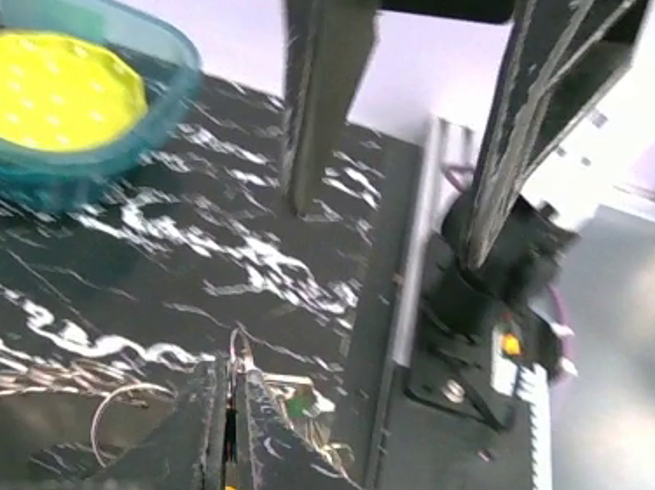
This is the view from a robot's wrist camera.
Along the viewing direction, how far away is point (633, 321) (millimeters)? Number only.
682
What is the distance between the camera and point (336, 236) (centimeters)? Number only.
64.9
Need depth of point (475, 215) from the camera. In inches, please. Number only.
6.3
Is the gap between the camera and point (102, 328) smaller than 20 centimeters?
no
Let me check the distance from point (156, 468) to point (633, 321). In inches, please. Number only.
26.5
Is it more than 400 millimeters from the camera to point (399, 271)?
yes
